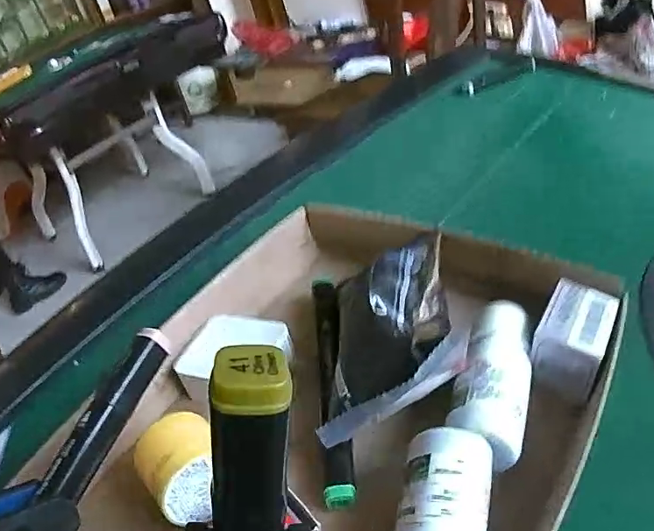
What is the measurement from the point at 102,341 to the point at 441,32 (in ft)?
3.410

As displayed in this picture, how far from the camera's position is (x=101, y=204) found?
234.0 cm

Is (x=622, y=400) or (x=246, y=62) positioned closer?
(x=622, y=400)

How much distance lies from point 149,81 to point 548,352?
1.691m

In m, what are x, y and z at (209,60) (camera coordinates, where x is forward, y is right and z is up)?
(1.807, -0.381, 0.753)

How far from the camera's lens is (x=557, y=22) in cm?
191.1

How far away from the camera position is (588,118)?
1.570ft

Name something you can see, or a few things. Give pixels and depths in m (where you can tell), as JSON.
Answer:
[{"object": "yellow roll", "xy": [174, 464], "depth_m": 0.180}, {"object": "yellow-green cap", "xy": [252, 383], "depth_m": 0.086}, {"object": "black pouch", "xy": [393, 320], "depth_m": 0.221}, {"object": "tray", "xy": [546, 495]}]

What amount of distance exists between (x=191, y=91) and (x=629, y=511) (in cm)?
305.5

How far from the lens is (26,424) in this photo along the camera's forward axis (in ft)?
0.875

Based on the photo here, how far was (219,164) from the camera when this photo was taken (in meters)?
2.387

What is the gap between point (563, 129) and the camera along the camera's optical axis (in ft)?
1.507

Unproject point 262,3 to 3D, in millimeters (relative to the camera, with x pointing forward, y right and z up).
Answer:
(2686, -283, 1452)

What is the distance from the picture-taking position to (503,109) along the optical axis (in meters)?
0.509

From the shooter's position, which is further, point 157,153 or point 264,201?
point 157,153

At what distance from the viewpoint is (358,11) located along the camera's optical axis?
8.418 ft

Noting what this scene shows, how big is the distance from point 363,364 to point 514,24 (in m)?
2.290

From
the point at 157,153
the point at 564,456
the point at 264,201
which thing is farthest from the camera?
the point at 157,153
